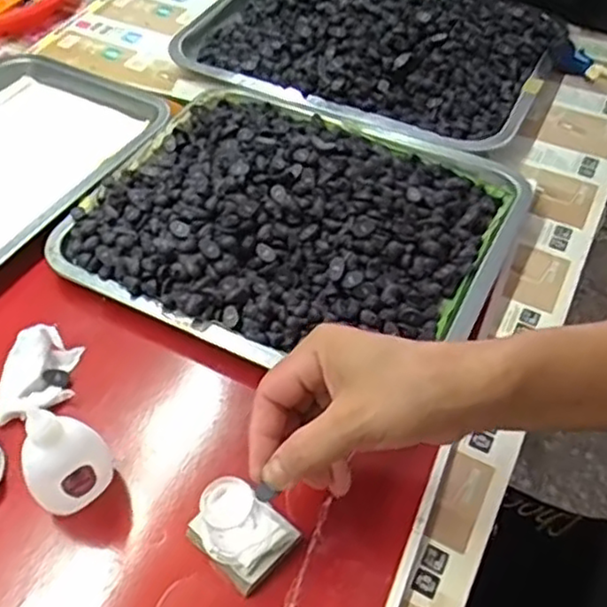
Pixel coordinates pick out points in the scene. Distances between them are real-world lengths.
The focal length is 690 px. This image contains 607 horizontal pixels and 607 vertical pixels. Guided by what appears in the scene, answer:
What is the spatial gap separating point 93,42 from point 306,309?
444 millimetres

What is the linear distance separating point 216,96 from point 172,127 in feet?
0.180

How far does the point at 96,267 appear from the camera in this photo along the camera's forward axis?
498 mm

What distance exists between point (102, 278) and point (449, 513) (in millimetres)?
282

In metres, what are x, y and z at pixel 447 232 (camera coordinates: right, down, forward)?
(0.109, -0.054, 0.522)

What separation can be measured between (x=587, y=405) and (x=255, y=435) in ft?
0.572

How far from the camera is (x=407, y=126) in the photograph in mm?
593

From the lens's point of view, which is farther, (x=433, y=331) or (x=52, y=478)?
(x=433, y=331)

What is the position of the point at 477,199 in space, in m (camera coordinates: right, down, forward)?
(0.140, -0.084, 0.555)

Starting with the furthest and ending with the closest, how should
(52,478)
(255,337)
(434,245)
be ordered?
(434,245), (255,337), (52,478)

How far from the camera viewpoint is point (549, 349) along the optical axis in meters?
0.350

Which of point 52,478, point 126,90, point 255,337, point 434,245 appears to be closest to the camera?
point 52,478

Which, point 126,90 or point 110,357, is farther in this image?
point 126,90

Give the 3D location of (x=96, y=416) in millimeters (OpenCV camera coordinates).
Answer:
(-134, 73, 451)

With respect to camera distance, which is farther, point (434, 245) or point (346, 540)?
point (434, 245)

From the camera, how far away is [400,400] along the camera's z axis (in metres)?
0.325

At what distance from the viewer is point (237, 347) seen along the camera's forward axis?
45.9 centimetres

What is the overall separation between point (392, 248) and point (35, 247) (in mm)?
266

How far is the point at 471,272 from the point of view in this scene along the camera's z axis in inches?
19.86

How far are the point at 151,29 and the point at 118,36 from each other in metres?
0.037

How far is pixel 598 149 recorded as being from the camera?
1.979 feet

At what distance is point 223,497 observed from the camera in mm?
357

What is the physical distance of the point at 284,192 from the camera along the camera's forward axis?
0.512 meters
